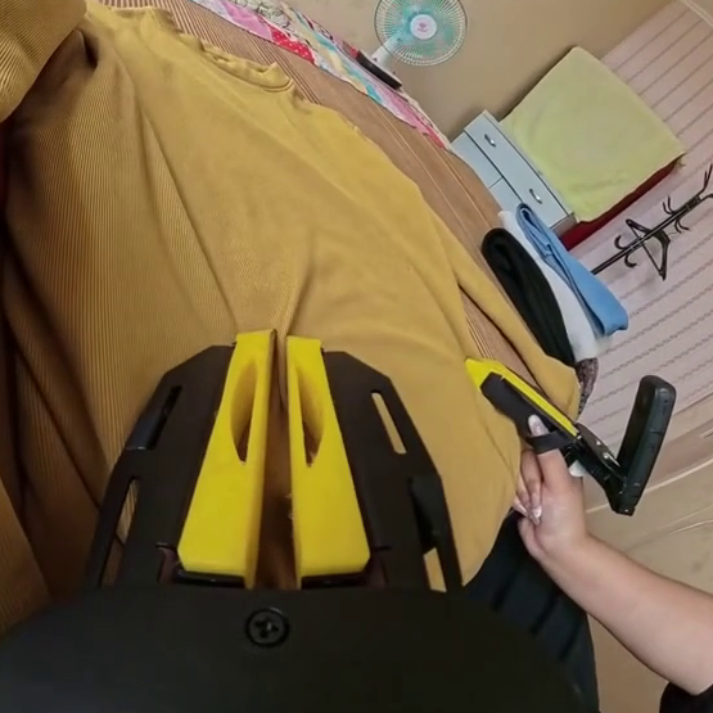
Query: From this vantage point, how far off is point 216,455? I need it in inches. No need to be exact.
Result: About 3 in.
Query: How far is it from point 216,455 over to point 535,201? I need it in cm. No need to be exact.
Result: About 234 cm.
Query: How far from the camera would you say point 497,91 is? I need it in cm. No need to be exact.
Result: About 187 cm.
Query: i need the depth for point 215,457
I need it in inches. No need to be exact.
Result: About 3 in.
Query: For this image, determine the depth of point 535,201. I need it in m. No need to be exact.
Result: About 1.92 m.
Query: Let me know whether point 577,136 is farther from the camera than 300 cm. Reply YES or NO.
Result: NO.
